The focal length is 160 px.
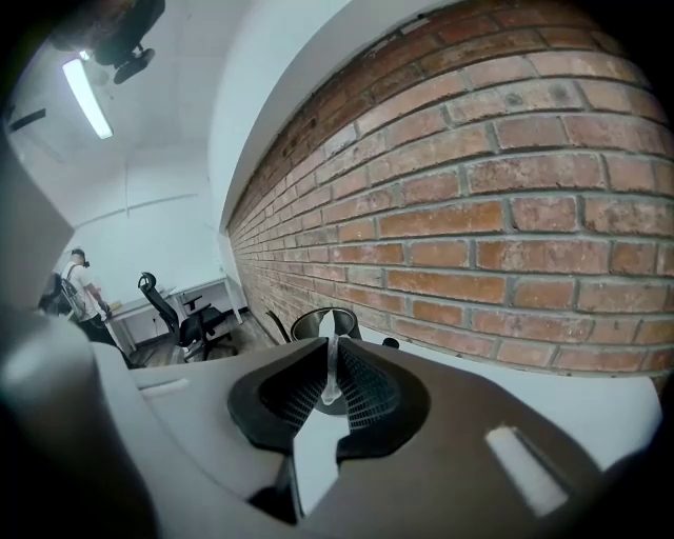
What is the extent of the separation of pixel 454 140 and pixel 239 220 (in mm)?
1557

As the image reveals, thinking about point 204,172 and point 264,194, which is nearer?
point 264,194

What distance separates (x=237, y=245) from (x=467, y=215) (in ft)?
6.67

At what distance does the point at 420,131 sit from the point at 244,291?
2.52 m

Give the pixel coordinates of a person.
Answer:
(81, 276)

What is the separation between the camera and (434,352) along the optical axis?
11.28 inches

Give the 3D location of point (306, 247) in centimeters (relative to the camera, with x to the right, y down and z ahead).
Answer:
(-10.7, -6.2, 55.8)

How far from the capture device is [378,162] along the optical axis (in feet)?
0.93

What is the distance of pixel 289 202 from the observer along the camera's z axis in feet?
1.89

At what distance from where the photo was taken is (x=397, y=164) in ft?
0.84

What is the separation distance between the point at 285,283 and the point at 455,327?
0.74 meters

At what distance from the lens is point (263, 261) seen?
3.293 feet

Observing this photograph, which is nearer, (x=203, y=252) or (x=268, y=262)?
(x=268, y=262)

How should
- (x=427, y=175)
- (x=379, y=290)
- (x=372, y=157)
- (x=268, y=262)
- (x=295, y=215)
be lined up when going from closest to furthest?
1. (x=427, y=175)
2. (x=372, y=157)
3. (x=379, y=290)
4. (x=295, y=215)
5. (x=268, y=262)

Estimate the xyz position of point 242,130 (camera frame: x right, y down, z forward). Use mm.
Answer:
(-345, -496, 424)

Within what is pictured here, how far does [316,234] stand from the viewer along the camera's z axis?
497 millimetres

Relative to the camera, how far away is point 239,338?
1.70 meters

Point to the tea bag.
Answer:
(332, 377)

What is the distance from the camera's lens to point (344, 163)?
13.46 inches
